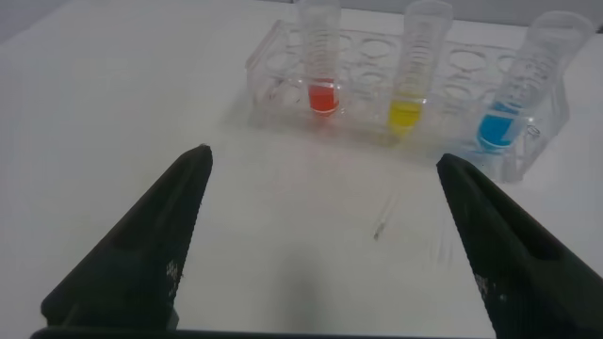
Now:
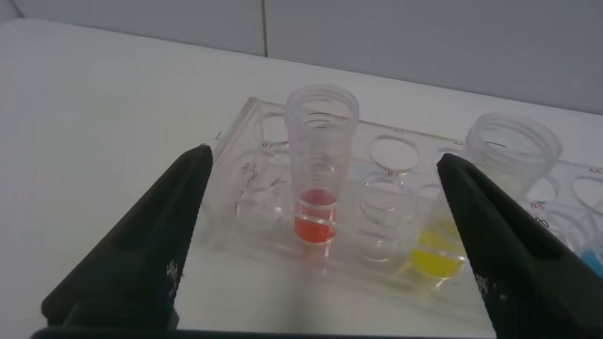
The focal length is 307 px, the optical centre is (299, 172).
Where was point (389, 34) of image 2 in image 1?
out of view
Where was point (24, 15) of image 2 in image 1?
out of view
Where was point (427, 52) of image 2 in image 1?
out of view
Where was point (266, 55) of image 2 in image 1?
out of view
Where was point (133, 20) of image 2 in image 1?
out of view
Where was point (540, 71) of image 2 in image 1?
out of view
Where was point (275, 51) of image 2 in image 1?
out of view
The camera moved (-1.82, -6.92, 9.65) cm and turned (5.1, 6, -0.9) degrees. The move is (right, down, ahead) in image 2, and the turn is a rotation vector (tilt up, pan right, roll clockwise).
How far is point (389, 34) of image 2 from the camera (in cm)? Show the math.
In image 1: out of view, so can't triangulate
Depth ≈ 33.0 cm
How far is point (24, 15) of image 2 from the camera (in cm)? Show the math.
In image 1: out of view, so can't triangulate
Depth ≈ 45.8 cm
